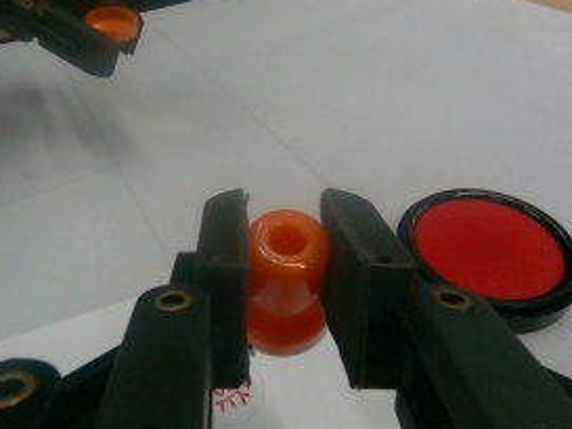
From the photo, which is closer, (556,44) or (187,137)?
(187,137)

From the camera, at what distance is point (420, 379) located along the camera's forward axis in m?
0.067

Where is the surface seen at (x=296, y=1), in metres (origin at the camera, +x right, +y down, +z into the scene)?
(0.010, -0.212, 0.448)

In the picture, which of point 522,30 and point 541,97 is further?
point 522,30

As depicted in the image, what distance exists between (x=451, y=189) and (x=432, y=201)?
3.2 centimetres

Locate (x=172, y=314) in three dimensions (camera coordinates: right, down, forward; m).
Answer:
(-0.016, 0.014, 0.061)

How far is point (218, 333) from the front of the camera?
72 mm

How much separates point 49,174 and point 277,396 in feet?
0.618

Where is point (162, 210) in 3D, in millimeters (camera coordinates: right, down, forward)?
(-65, -2, 232)

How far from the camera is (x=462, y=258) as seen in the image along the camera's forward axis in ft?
0.619

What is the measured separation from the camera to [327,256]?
0.285 ft

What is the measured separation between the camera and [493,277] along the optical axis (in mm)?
181

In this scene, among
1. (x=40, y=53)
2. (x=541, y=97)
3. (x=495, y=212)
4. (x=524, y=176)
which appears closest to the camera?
(x=495, y=212)

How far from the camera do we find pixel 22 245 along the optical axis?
0.704 feet

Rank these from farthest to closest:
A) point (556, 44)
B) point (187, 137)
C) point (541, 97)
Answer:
point (556, 44), point (541, 97), point (187, 137)

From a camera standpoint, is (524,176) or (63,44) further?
(524,176)

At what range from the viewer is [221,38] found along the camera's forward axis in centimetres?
39.0

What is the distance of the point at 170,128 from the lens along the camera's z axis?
289 millimetres

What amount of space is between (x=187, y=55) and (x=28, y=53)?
15.2cm

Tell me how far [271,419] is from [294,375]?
0.018 metres

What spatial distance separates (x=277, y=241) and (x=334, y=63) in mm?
290

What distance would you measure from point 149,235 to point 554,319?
0.172m

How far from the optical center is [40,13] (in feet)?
0.688
